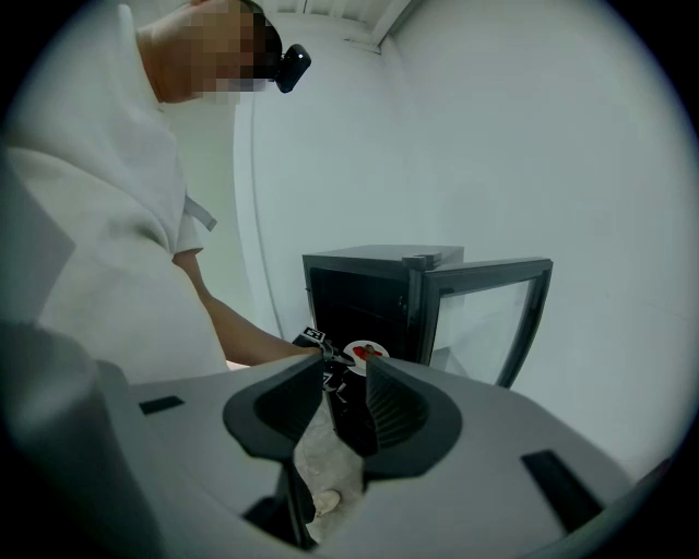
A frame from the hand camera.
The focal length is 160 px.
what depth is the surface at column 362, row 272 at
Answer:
352 mm
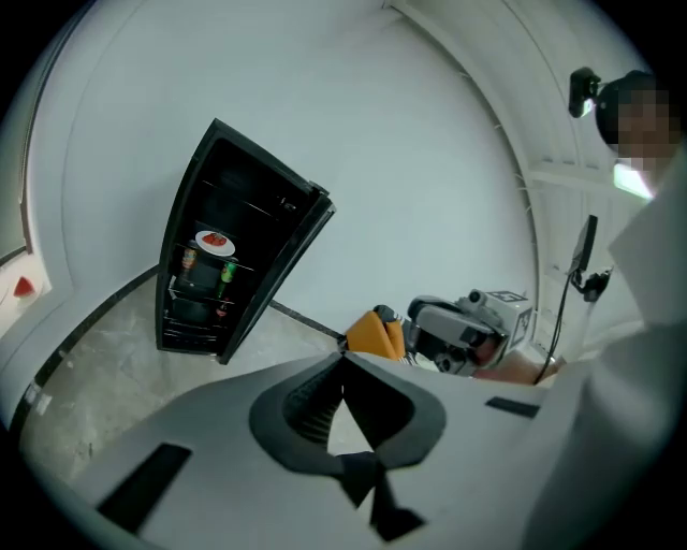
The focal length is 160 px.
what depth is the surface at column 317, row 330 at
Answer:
1596 mm
